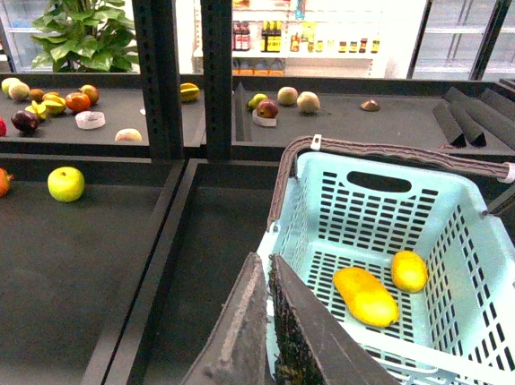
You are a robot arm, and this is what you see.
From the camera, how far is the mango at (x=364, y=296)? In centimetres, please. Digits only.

54.0

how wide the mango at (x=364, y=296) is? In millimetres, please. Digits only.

65

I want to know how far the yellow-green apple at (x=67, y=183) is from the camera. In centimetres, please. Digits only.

83.9

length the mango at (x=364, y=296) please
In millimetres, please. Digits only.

107

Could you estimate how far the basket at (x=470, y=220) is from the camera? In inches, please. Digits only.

20.4

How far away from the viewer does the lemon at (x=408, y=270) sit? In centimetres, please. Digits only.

60.5

